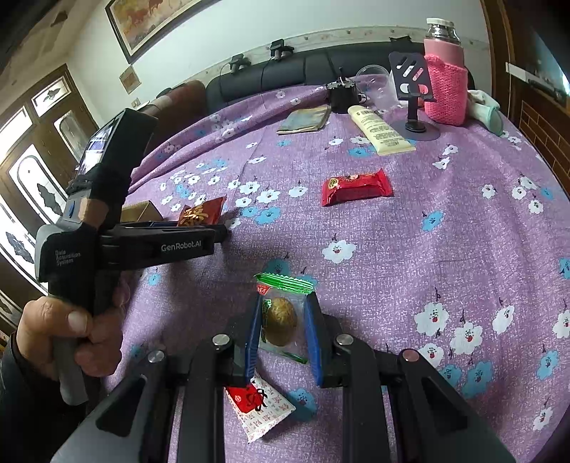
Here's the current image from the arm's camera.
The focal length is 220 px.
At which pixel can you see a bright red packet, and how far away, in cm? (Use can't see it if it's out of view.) (356, 186), 19.1 cm
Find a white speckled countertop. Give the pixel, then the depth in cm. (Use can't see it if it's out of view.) can't see it
